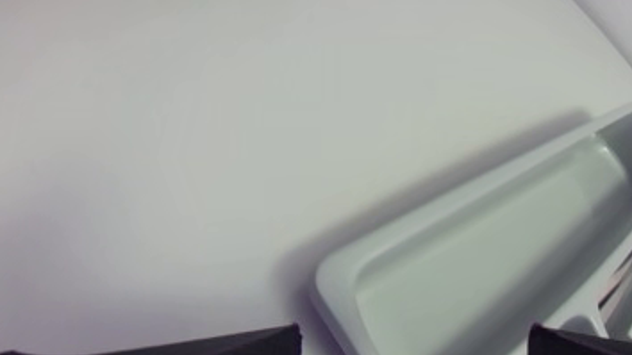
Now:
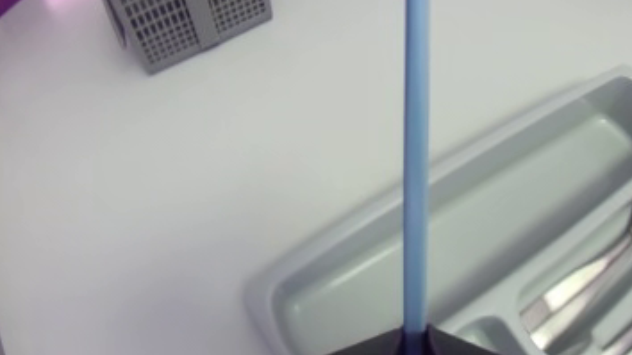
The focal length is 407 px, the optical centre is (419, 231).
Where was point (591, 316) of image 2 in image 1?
[616, 324]
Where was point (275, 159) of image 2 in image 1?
[314, 113]
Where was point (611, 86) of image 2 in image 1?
[624, 119]
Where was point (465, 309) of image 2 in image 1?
[560, 309]
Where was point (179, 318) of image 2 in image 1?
[177, 307]
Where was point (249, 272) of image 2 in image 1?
[285, 249]
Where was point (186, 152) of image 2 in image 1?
[192, 78]
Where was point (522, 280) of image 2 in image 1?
[594, 286]
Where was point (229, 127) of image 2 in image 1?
[252, 61]
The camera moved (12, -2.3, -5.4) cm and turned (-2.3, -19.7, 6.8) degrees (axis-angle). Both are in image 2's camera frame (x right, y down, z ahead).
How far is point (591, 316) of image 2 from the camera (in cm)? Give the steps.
Match in image 1: (616, 324)
Lens distortion: too large to triangulate
Estimated depth: about 26.7 cm
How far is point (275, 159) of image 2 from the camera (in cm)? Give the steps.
Match in image 1: (314, 113)
Lens distortion: too large to triangulate
Estimated depth: about 29.4 cm
